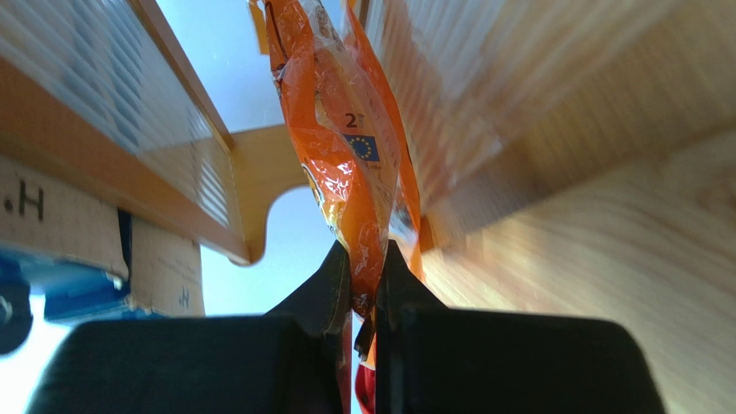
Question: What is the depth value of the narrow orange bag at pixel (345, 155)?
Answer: 0.116 meters

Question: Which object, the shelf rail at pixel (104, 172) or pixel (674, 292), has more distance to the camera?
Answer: the shelf rail at pixel (104, 172)

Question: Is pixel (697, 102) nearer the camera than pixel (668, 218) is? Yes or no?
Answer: yes

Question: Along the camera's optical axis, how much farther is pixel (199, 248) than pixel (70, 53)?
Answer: 0.119 meters

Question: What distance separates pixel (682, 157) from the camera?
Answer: 0.086 meters

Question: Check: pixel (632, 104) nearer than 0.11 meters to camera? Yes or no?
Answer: yes

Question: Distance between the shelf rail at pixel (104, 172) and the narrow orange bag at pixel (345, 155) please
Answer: 0.086 meters

